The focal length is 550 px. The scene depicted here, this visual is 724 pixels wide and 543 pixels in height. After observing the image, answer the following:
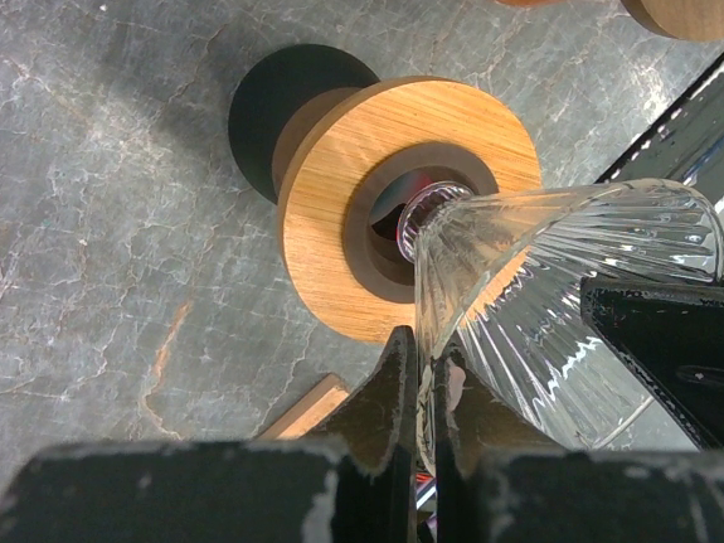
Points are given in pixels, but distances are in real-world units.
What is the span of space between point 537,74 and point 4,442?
0.39 metres

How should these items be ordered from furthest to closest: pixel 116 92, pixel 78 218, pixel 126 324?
pixel 126 324
pixel 78 218
pixel 116 92

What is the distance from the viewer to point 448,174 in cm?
18.5

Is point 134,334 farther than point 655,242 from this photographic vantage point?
Yes

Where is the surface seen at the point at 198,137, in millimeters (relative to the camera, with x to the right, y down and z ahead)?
(-84, -70, 296)

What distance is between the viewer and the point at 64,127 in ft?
0.91

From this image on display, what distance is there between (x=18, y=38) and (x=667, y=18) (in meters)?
0.27

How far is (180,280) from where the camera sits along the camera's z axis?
0.33 metres

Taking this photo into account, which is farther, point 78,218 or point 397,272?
point 78,218

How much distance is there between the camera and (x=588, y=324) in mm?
160

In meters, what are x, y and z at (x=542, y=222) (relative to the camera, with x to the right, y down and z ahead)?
(0.048, -0.013, 0.140)

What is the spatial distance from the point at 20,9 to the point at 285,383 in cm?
25.2

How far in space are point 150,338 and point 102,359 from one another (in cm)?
2.8

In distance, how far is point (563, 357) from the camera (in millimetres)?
175

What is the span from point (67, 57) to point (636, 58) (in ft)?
1.12

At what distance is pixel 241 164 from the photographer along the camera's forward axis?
0.998 ft

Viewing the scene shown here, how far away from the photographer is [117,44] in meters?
0.27

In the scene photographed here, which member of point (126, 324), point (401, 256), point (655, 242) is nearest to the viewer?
point (655, 242)

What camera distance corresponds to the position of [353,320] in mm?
202

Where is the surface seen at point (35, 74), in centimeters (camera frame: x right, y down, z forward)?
(-14.4, -8.8, 26.3)

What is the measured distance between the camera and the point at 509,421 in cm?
8.0

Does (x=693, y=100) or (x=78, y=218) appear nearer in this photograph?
(x=78, y=218)

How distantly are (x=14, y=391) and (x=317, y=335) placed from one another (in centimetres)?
17.1
